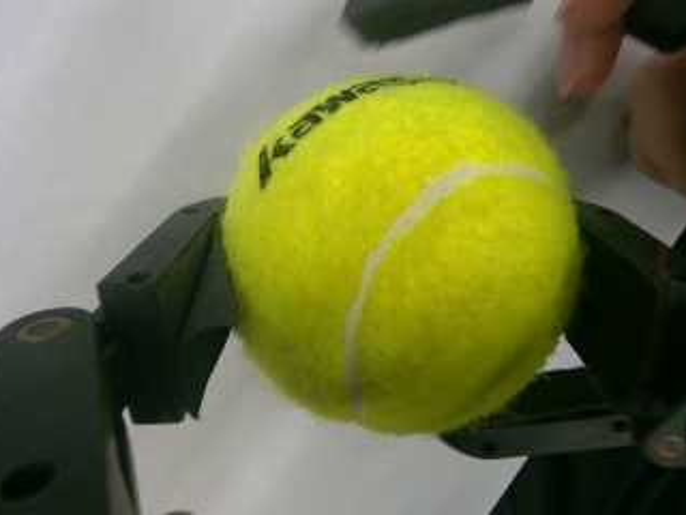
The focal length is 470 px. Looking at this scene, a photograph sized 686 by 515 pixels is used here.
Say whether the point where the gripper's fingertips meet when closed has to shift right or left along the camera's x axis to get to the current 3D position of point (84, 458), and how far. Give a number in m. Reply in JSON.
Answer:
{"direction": "left", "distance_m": 0.038}

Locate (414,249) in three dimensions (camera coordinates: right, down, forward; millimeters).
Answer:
(10, -1, 62)

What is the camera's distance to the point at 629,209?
183mm

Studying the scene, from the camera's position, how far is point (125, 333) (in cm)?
7.4

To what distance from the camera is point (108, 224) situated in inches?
6.08

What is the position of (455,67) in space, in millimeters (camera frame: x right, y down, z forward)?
(40, -67, 163)

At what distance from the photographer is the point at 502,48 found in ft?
0.539

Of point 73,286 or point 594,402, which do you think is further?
point 73,286

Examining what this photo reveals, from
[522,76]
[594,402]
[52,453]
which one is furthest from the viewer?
[522,76]

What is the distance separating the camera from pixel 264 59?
0.153 metres

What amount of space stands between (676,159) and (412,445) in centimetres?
13.7

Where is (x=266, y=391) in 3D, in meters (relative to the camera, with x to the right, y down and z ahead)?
(-0.028, 0.049, 0.173)

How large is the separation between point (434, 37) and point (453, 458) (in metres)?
0.163

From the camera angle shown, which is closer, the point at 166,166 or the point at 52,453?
the point at 52,453

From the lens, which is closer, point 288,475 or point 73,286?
point 73,286

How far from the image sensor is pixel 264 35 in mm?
152

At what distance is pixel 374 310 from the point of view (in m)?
0.064

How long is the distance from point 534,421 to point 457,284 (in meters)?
0.062

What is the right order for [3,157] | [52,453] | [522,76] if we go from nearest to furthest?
[52,453] < [3,157] < [522,76]

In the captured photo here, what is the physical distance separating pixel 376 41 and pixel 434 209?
6.0 cm

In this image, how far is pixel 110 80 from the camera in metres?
0.147

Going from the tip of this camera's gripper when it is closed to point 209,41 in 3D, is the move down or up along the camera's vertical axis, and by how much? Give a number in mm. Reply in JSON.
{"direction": "up", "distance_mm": 64}

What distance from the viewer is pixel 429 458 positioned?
0.616 ft

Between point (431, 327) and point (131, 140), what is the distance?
12.6 centimetres

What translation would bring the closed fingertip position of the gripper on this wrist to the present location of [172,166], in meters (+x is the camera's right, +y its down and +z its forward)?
(-0.066, -0.025, 0.047)

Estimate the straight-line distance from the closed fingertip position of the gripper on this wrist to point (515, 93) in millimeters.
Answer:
98

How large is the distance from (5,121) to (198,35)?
63mm
